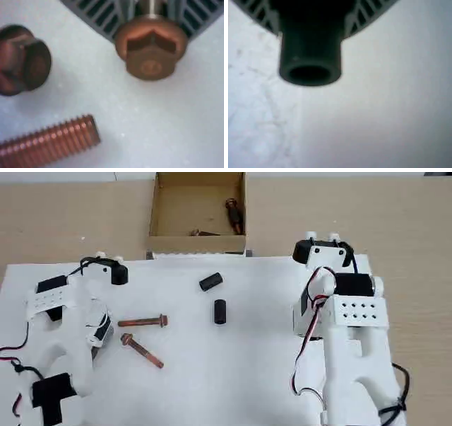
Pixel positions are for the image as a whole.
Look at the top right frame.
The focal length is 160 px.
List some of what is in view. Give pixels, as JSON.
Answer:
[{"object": "black sleeve", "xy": [310, 56]}]

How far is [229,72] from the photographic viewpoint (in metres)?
0.193
